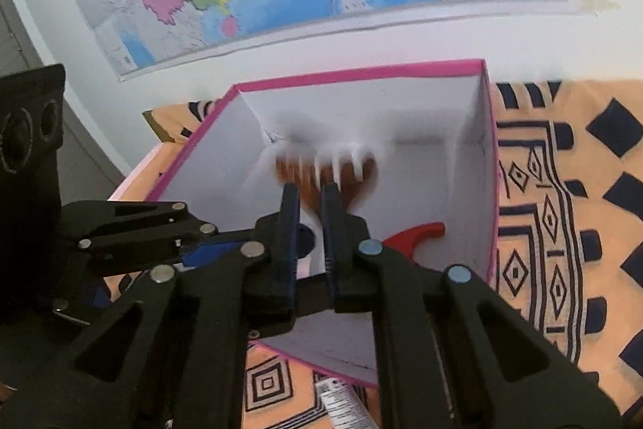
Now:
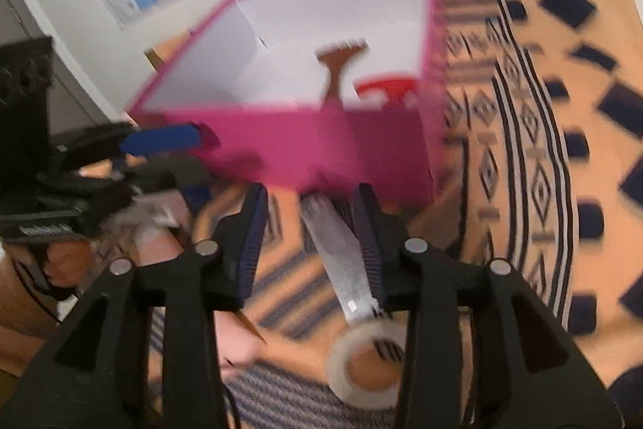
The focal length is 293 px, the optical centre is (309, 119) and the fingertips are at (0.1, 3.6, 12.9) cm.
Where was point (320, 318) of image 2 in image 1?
out of view
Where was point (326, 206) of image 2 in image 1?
[340, 386]
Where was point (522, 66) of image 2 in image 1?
[562, 215]
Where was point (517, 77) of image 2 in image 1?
[554, 230]
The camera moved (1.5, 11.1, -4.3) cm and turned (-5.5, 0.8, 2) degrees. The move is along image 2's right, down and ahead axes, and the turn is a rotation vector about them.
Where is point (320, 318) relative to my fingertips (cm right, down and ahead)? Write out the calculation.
Same point in image 1: out of view, so can't triangulate
Estimated depth ≈ 15.9 cm
Right of the camera ≈ 0.7 cm
Down from the camera ≈ 13.0 cm
From the fingertips = (right, down, depth) − fingertips = (0.7, 13.0, 15.9) − (0.1, 3.6, 12.9) = (0.6, 9.4, 3.0) cm
Between the fingers? no
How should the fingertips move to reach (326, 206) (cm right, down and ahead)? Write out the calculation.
Same point in image 1: (340, 386)
Lens distortion: too large to triangulate
Estimated depth ≈ 20.1 cm
Right of the camera ≈ 1.2 cm
Down from the camera ≈ 6.2 cm
From the fingertips = (right, down, depth) − fingertips = (1.2, 6.2, 20.1) − (0.1, 3.6, 12.9) = (1.1, 2.6, 7.2) cm
Between the fingers? no
